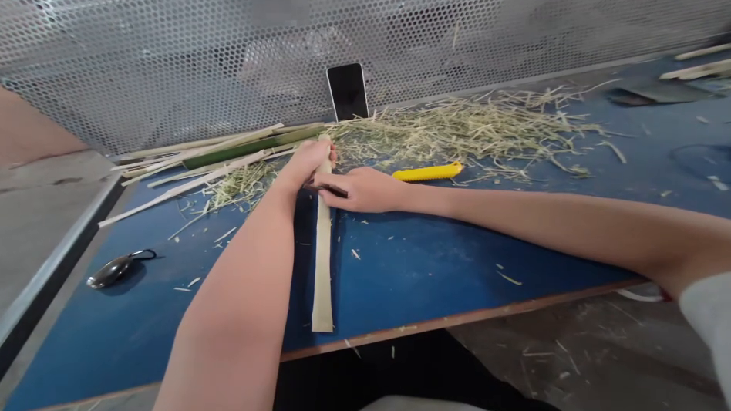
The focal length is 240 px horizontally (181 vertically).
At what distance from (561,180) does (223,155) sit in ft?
2.065

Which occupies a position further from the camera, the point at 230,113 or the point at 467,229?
the point at 230,113

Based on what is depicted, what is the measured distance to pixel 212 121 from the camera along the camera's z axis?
1.710ft

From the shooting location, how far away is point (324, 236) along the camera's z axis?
0.324 metres

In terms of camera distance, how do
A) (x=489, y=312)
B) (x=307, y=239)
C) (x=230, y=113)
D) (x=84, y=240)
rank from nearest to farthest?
(x=489, y=312) → (x=307, y=239) → (x=84, y=240) → (x=230, y=113)

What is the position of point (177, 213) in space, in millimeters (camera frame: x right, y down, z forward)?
(-343, 22, 384)

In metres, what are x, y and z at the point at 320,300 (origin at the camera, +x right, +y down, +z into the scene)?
(-0.052, 0.141, 0.271)

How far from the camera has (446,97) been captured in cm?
67.7

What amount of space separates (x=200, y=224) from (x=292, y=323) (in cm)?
25.6

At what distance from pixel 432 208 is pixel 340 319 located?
0.213m

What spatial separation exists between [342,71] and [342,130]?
166 millimetres

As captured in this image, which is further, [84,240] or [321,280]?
[84,240]

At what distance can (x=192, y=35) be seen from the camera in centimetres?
36.1

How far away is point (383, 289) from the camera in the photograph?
29.4 centimetres

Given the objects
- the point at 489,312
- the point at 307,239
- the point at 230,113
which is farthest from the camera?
the point at 230,113

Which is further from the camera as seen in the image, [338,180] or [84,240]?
[84,240]

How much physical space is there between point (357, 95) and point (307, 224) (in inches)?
16.88

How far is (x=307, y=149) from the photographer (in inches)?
15.89

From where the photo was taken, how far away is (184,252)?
1.072 feet

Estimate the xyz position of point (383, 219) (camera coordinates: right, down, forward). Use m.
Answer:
(0.024, 0.028, 0.368)

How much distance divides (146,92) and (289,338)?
2.138 feet

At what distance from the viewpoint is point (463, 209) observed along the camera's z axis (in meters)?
0.339

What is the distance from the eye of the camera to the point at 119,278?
0.288 meters
